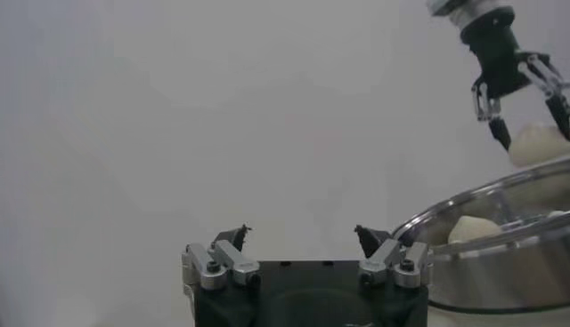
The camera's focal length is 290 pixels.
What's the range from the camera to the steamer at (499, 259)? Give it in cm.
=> 26.4 centimetres.
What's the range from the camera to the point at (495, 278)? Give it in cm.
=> 26.7 centimetres.
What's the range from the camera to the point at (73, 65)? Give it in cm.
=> 69.0 centimetres.
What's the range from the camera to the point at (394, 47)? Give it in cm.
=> 73.3 centimetres.
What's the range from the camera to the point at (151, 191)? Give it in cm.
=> 68.1 centimetres.
